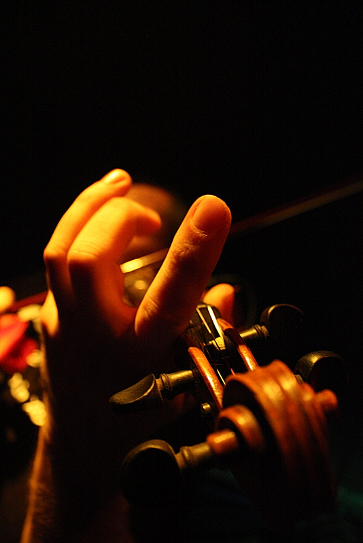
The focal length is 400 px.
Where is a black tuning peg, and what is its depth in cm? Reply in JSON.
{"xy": [162, 471], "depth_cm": 13.3}
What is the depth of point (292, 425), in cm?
11.8
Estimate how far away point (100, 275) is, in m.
0.194
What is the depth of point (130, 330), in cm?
19.7
